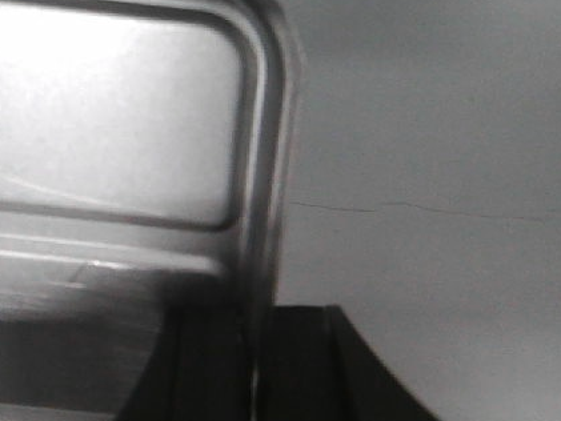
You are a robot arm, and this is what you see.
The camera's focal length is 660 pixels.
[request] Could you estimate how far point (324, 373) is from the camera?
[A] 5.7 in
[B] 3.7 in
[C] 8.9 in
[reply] B
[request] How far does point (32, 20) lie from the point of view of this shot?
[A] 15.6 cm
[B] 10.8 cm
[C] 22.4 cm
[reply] B
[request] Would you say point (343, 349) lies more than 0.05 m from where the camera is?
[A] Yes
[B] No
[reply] A
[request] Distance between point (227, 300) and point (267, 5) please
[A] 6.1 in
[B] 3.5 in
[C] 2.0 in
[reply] C
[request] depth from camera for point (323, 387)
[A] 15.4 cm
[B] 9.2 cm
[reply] B
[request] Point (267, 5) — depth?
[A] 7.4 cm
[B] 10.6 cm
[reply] B
